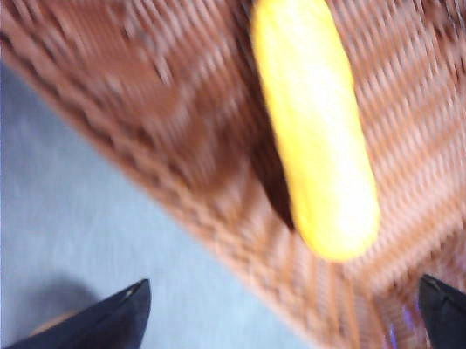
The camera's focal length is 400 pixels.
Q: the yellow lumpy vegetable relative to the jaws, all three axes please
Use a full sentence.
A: The three-part move needed to put the fingertips on the yellow lumpy vegetable is 0.008 m to the right, 0.073 m up and 0.107 m forward.
